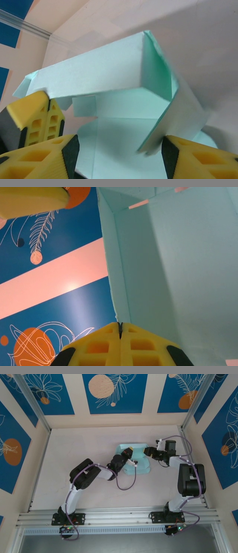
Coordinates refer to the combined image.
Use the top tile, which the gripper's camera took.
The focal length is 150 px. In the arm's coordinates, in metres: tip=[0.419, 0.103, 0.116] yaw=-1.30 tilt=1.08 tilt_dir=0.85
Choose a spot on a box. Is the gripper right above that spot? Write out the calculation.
Box: at (111, 70)
Where the gripper would land: (185, 143)
Error right in the image ~ 0.006 m (measured in the arm's xy plane; from this camera angle, the point appears left of the landing spot)
Error up in the image ~ 0.044 m
Image right, in the arm's axes = (cos(yaw), sin(yaw)) = (cos(-1.30), sin(-1.30)) = (0.267, -0.964)
Image up, in the arm's axes = (-sin(yaw), cos(yaw)) = (0.964, 0.267)
Move = error right * image right + error up * image up = 0.006 * (0.267, -0.964) + 0.044 * (0.964, 0.267) = (0.044, 0.006) m
Goal = tip + move = (0.419, 0.103) + (0.044, 0.006) = (0.463, 0.109) m
Length of the move = sqrt(0.044**2 + 0.006**2) = 0.044 m
Lined up (within 0.02 m)? 0.044 >= 0.02, so no
